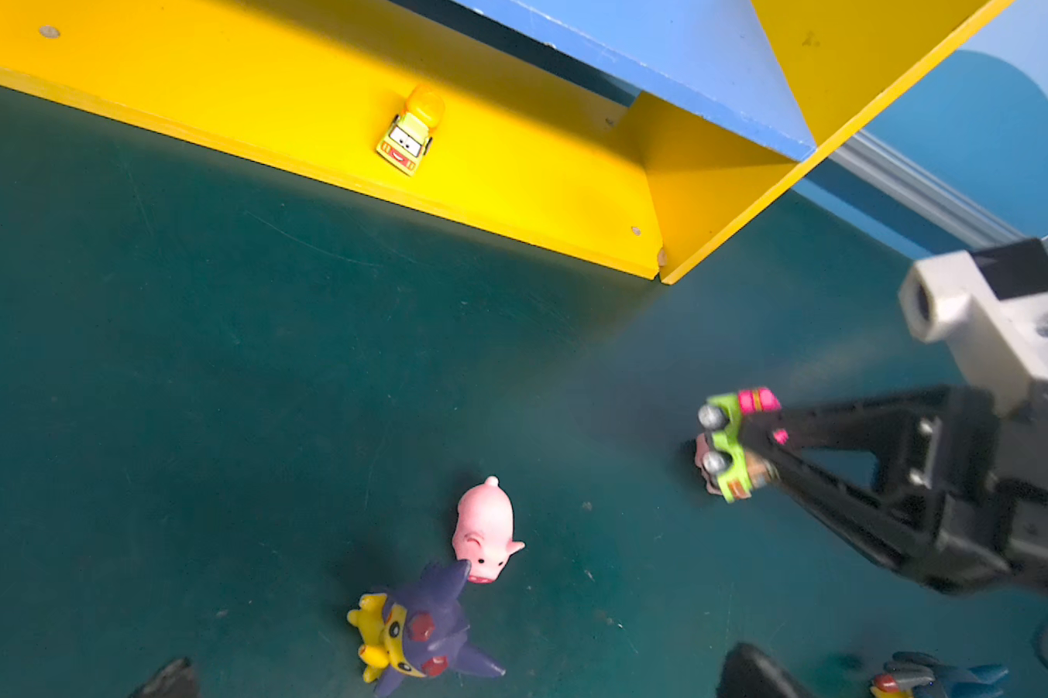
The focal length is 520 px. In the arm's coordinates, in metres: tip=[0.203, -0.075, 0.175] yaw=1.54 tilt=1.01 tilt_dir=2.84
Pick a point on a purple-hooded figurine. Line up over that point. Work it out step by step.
Purple-hooded figurine: at (419, 636)
Where the gripper would land: (297, 679)
Offset right in the image ≈ 0.036 m
Offset up in the image ≈ 0.013 m
Image right, in the arm's axes = (cos(yaw), sin(yaw)) = (cos(1.54), sin(1.54)) = (0.031, 1.000)
Image up, in the arm's axes = (-sin(yaw), cos(yaw)) = (-1.000, 0.031)
Move = offset right × image right + offset up × image up = 0.036 × (0.031, 1.000) + 0.013 × (-1.000, 0.031) = (-0.012, 0.036) m
Goal = tip + move = (0.203, -0.075) + (-0.012, 0.036) = (0.191, -0.039) m
Distance to move = √((-0.012)² + 0.036²) = 0.038 m
Already lined up (within 0.02 m)? 0.038 ≥ 0.02, so no
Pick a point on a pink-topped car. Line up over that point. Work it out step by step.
Pink-topped car: at (733, 446)
Where the gripper would land: (297, 679)
Offset right in the image ≈ 0.168 m
Offset up in the image ≈ 0.087 m
Image right, in the arm's axes = (cos(yaw), sin(yaw)) = (cos(1.54), sin(1.54)) = (0.031, 1.000)
Image up, in the arm's axes = (-sin(yaw), cos(yaw)) = (-1.000, 0.031)
Move = offset right × image right + offset up × image up = 0.168 × (0.031, 1.000) + 0.087 × (-1.000, 0.031) = (-0.082, 0.171) m
Goal = tip + move = (0.203, -0.075) + (-0.082, 0.171) = (0.121, 0.096) m
Distance to move = √((-0.082)² + 0.171²) = 0.190 m
Already lined up (within 0.02 m)? 0.190 ≥ 0.02, so no
